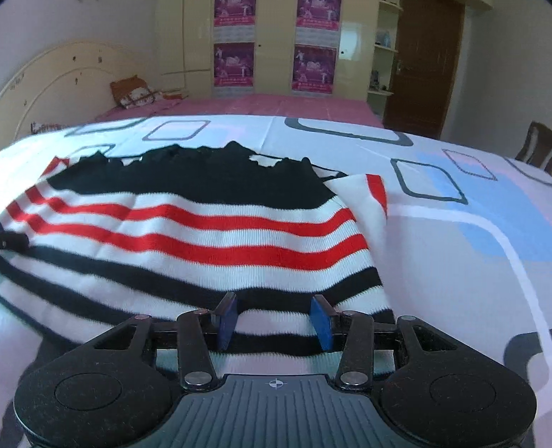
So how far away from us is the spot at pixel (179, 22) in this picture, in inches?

71.2 inches

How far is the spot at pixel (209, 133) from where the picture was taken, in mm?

409 millimeters

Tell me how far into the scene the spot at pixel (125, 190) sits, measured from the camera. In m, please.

0.233 meters

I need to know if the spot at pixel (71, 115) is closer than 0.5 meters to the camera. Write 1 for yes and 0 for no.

0

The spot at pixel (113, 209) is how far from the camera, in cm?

20.7 centimeters

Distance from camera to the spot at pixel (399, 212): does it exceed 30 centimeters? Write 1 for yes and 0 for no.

0

